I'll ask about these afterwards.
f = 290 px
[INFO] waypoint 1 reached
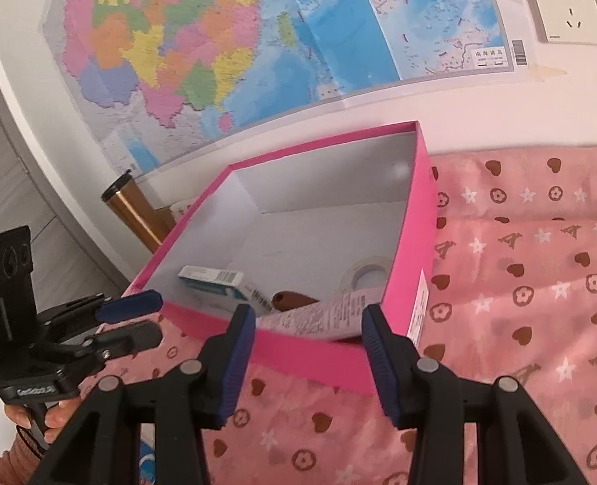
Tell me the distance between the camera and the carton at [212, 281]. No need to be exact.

12 inches

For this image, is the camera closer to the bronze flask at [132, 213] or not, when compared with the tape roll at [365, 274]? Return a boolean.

false

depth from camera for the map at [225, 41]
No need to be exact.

12 inches

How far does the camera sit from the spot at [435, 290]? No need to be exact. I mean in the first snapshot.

10 inches

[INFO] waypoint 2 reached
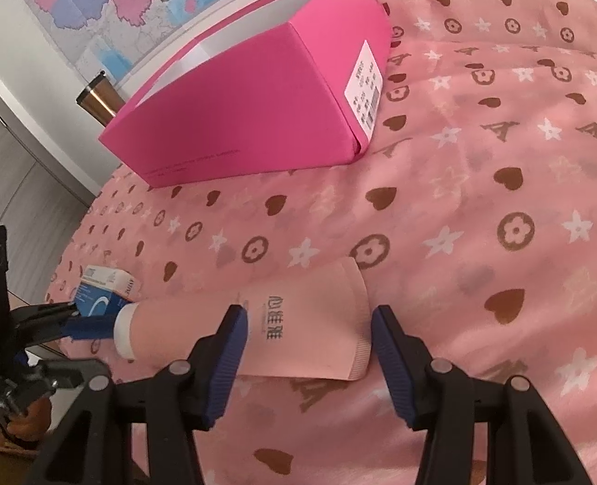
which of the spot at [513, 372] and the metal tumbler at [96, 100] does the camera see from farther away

the metal tumbler at [96, 100]

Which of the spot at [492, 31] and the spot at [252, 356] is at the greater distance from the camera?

the spot at [492, 31]

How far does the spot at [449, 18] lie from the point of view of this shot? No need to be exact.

9 inches

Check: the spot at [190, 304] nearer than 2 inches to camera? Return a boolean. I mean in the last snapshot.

false

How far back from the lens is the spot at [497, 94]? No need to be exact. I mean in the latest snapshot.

6 inches

